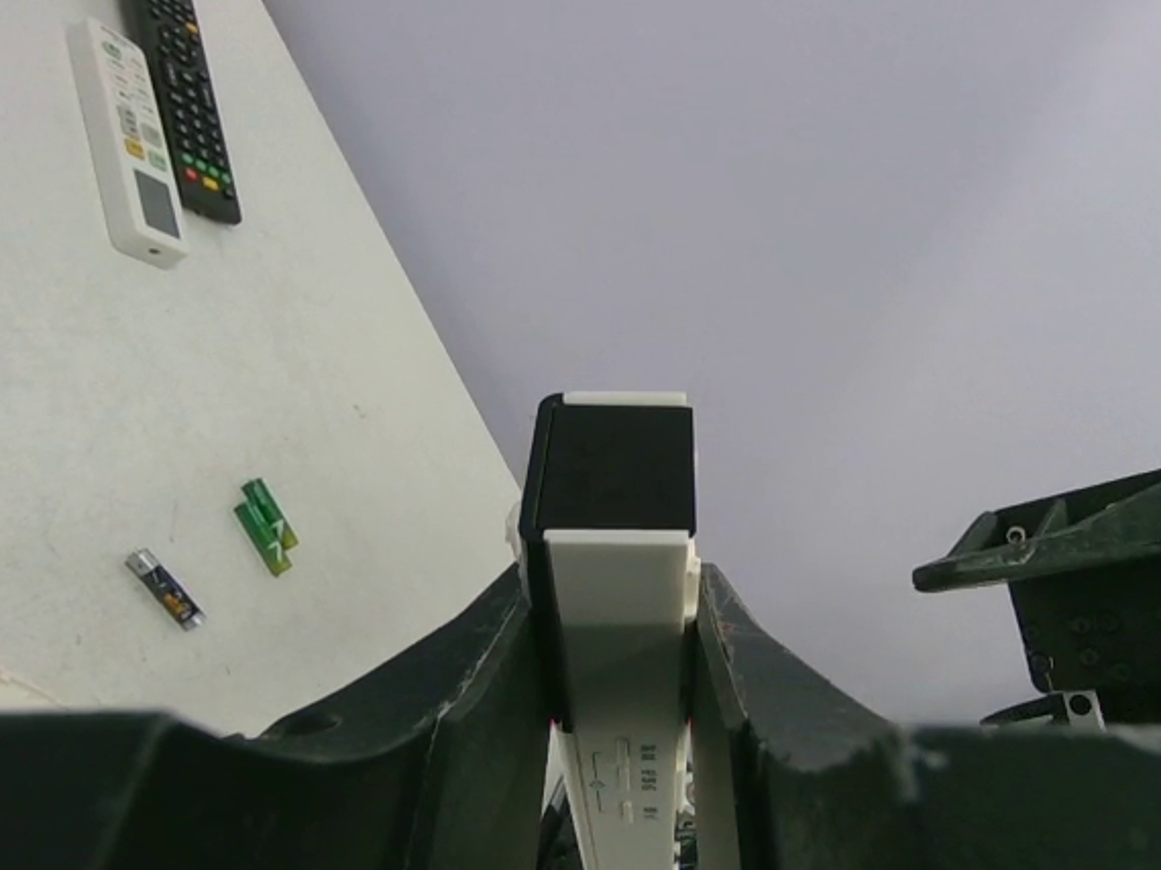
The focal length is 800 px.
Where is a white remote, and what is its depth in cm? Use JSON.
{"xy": [119, 111], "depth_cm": 44.3}
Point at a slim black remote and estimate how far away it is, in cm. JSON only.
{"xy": [200, 182], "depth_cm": 49.0}
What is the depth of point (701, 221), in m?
0.710
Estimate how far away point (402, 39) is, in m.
0.712
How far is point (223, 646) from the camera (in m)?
0.387
